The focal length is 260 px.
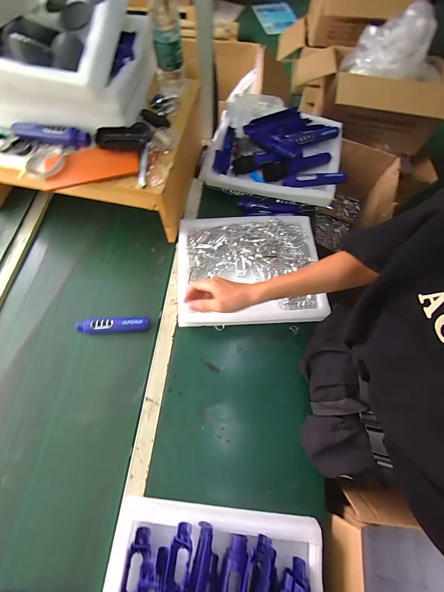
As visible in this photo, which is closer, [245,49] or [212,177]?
[212,177]

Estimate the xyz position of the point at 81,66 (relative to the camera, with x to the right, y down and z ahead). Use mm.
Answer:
(-248, -407, 425)

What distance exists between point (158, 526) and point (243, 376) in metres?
0.302

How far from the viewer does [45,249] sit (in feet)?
2.183

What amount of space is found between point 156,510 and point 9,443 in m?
0.333

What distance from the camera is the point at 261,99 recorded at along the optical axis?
757 mm

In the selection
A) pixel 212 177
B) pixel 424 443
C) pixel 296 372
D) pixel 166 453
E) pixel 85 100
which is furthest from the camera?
pixel 212 177

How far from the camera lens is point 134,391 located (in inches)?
24.36

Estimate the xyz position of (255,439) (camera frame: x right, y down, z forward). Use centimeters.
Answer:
(7.0, 29.5, 58.4)

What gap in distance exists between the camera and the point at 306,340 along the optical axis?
642 mm

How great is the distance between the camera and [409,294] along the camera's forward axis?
0.320 m

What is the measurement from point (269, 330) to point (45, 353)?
1.724 feet

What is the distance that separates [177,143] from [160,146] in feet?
0.122

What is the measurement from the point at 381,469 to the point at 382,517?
164mm

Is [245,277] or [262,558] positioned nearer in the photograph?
[262,558]

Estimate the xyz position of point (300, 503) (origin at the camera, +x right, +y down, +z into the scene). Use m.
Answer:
(0.153, 0.400, 0.555)

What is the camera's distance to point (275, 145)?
0.700 metres

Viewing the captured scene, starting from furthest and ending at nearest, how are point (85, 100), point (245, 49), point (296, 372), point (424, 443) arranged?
point (245, 49) > point (296, 372) > point (85, 100) > point (424, 443)

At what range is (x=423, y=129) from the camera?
4.317 ft

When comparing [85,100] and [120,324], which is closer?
[85,100]

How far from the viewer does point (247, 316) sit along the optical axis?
610 millimetres

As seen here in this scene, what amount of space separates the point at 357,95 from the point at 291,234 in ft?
2.923

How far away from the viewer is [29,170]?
0.537 meters
